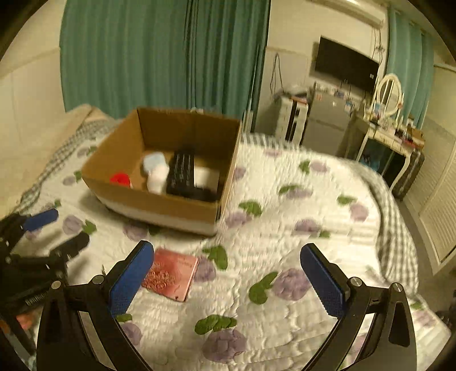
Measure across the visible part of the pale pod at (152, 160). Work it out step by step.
Real span ≈ 4.9 cm
Edges: (142, 166), (164, 155)
Span in the image = √((164 − 142)² + (166 − 155)²) = 25 px
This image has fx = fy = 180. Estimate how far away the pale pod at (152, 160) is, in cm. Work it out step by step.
Depth = focal length × real span ÷ span in the image = 180 × 4.9 ÷ 25 = 35.3 cm
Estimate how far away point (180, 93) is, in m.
1.847
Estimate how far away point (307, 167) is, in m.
0.371
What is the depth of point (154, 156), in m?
0.337
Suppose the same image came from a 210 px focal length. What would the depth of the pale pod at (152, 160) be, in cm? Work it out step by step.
Depth = focal length × real span ÷ span in the image = 210 × 4.9 ÷ 25 = 41.2 cm
